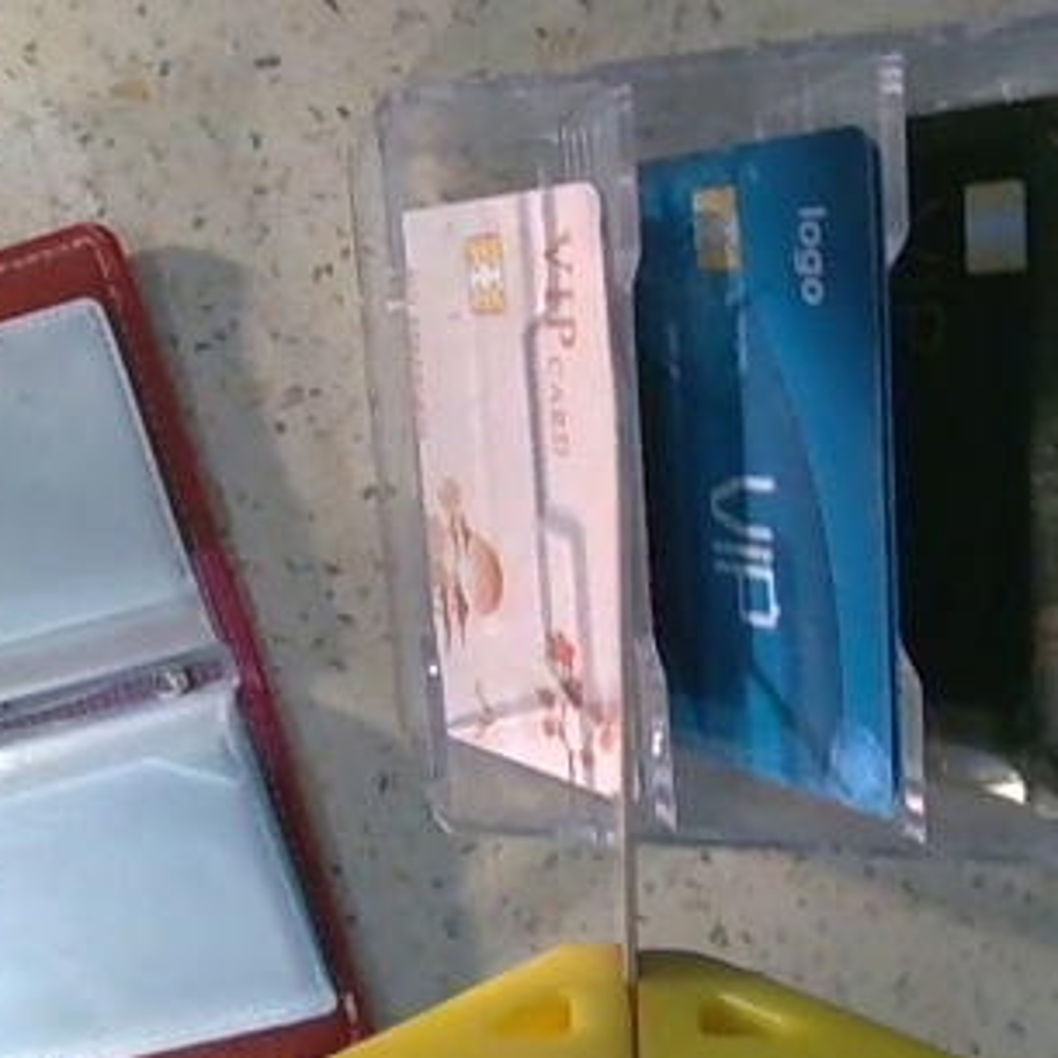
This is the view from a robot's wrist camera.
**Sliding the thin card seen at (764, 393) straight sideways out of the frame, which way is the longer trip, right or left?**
Left.

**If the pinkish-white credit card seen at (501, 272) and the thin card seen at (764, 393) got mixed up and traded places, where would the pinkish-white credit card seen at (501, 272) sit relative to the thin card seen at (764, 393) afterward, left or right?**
Right.

